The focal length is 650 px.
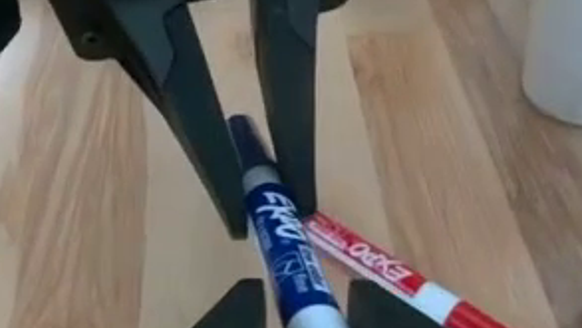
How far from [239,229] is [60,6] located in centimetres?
6.9

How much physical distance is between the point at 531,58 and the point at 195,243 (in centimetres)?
15.0

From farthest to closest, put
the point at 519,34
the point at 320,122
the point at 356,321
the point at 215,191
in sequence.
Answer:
1. the point at 519,34
2. the point at 320,122
3. the point at 215,191
4. the point at 356,321

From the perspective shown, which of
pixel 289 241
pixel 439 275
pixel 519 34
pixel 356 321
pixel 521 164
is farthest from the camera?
pixel 519 34

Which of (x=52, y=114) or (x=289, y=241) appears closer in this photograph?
(x=289, y=241)

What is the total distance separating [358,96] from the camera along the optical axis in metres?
0.28

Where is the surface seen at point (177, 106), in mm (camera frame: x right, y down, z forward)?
(-25, -13, 141)

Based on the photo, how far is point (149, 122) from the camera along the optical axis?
28.0 centimetres

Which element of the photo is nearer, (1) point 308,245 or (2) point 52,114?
(1) point 308,245

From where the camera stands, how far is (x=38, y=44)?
331mm

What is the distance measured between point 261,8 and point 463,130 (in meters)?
0.14

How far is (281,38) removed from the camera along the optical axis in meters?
0.14

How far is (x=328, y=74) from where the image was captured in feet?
0.96

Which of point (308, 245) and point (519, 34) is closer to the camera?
point (308, 245)

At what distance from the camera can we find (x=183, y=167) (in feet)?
0.85

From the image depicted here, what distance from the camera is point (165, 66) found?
0.465 ft

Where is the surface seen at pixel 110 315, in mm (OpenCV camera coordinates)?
(-61, 51, 212)

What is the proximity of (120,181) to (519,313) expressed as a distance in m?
0.15

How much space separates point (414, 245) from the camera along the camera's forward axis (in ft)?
0.73

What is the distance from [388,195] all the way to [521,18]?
129mm

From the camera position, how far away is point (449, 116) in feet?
0.88

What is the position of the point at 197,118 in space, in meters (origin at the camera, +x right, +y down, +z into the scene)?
(-0.021, -0.010, 0.141)

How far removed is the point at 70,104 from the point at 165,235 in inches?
3.84
